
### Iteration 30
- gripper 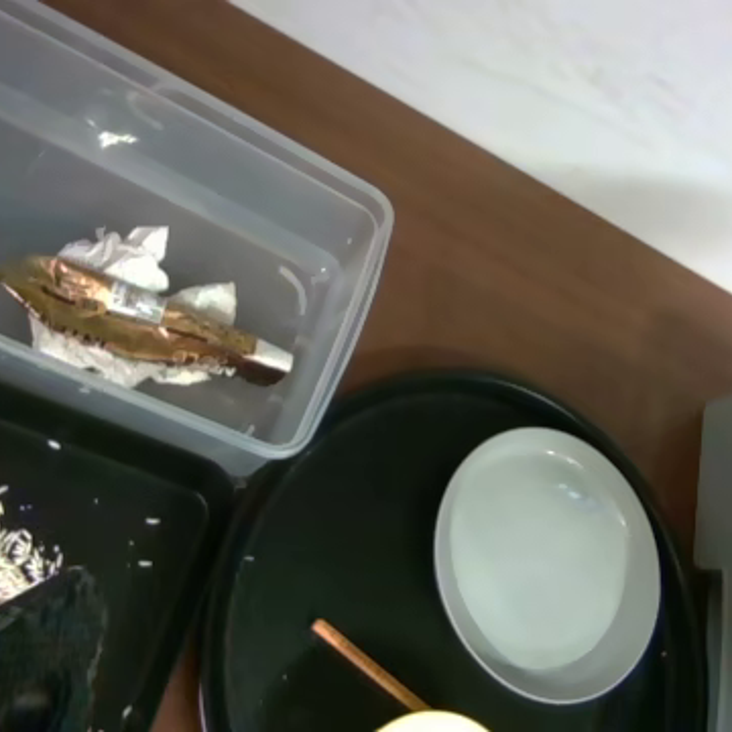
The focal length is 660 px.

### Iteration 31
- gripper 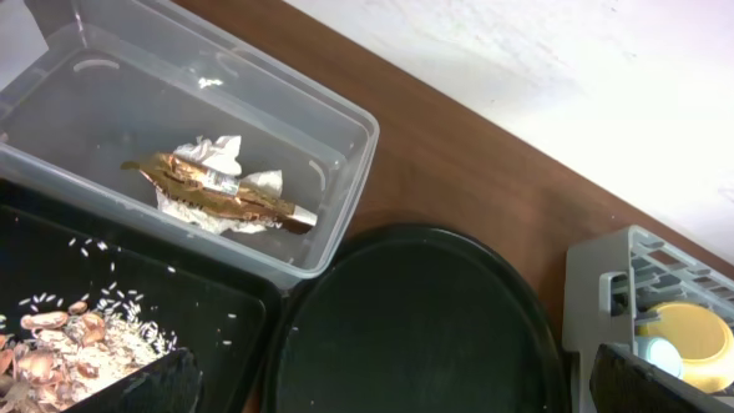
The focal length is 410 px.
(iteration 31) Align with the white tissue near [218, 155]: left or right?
left

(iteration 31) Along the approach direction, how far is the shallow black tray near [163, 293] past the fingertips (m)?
0.229

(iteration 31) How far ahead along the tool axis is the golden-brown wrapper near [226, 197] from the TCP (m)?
0.278

